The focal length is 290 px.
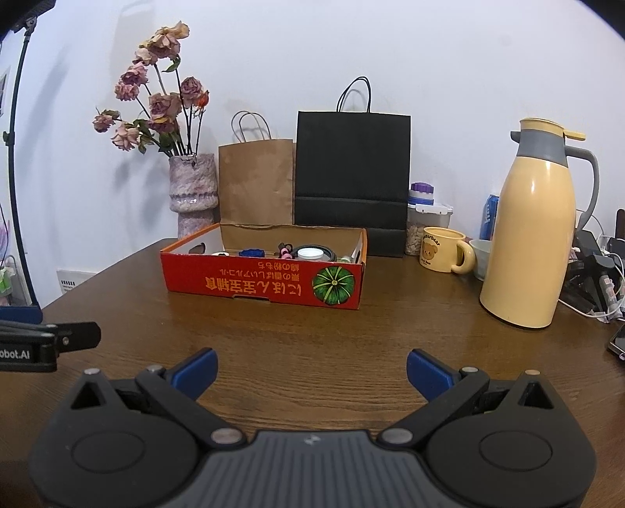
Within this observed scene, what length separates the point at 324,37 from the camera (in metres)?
0.568

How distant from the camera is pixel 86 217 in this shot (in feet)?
2.833

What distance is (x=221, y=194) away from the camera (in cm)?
72.7

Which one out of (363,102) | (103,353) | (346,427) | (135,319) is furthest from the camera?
(363,102)

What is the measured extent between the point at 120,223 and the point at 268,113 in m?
0.644

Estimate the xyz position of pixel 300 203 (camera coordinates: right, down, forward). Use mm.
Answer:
(-31, -180, 645)

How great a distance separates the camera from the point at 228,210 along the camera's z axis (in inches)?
28.93

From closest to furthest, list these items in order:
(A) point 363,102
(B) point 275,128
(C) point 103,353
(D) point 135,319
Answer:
1. (C) point 103,353
2. (D) point 135,319
3. (A) point 363,102
4. (B) point 275,128

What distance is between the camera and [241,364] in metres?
0.301

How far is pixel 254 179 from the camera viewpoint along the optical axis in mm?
685

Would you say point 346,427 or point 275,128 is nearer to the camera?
point 346,427

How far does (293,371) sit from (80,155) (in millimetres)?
1161

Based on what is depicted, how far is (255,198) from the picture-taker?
2.286 ft

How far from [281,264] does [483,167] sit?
2.077 ft

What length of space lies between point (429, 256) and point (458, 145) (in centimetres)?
34.4

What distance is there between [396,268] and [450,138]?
1.312 ft

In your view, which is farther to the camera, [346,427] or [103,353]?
[103,353]

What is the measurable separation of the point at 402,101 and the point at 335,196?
32.7cm

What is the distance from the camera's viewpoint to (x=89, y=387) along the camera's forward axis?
6.5 centimetres

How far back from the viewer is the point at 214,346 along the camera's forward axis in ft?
1.070

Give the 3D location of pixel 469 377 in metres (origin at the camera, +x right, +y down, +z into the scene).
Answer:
(0.050, 0.031, 0.080)

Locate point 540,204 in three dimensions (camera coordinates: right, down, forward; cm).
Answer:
(30.9, -10.7, 29.7)

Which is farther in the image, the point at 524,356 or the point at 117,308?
the point at 117,308
